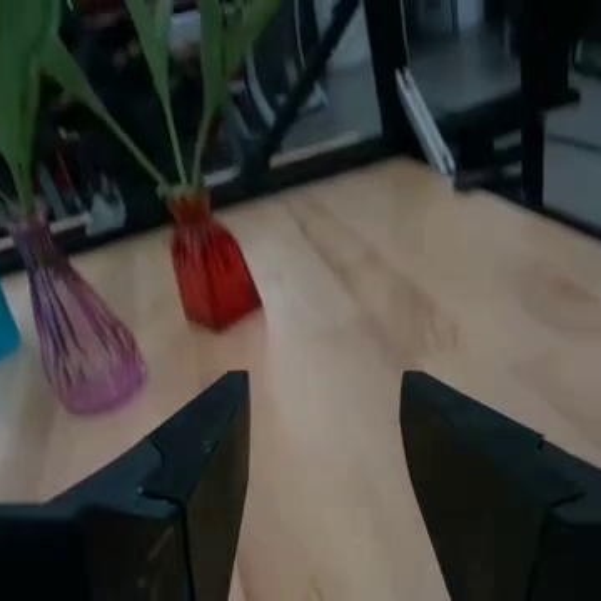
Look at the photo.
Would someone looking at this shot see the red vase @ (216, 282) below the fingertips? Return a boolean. false
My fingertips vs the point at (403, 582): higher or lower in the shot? higher
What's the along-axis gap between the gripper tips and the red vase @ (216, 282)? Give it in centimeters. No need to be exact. 31 centimeters
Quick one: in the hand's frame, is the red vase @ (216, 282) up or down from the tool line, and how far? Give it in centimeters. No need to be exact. down 7 centimeters
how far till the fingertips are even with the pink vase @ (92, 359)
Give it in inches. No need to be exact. 10 inches
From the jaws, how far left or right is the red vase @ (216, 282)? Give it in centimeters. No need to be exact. left 7 centimeters
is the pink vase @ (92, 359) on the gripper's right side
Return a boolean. false
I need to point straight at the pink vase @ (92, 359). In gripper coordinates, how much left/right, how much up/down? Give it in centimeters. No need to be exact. left 15 centimeters; down 11 centimeters
